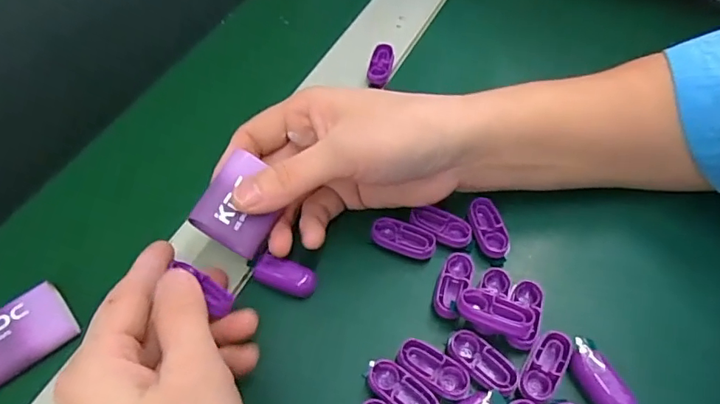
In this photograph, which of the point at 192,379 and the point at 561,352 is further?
the point at 561,352

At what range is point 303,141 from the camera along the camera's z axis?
260 mm

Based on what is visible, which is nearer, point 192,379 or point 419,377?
point 192,379

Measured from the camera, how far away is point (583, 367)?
22.7 cm

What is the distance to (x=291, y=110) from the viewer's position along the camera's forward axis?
253 mm

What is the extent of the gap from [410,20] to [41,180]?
37.5cm

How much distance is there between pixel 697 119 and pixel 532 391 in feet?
0.51

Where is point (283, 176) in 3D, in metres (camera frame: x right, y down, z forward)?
(-0.034, -0.011, 0.228)

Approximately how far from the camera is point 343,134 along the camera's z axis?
22.5 cm

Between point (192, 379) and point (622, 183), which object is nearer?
point (192, 379)

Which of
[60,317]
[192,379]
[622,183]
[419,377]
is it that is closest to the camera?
[192,379]

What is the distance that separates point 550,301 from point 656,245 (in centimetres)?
7.0

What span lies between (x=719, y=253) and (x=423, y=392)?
181 millimetres

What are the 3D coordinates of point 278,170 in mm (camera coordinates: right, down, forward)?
(-37, -14, 230)

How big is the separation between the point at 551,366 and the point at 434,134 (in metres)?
0.12

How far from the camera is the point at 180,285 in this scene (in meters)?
0.20

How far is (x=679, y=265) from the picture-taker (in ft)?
0.89

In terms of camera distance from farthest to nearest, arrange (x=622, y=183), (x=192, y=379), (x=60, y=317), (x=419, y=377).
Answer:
(x=622, y=183) > (x=60, y=317) > (x=419, y=377) > (x=192, y=379)

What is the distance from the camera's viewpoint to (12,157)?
46.9 centimetres

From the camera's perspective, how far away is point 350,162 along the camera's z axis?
0.23 metres

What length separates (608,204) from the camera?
0.28 m

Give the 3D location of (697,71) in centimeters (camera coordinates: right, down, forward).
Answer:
(16.7, -6.5, 25.2)

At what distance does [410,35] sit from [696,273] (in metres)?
0.24
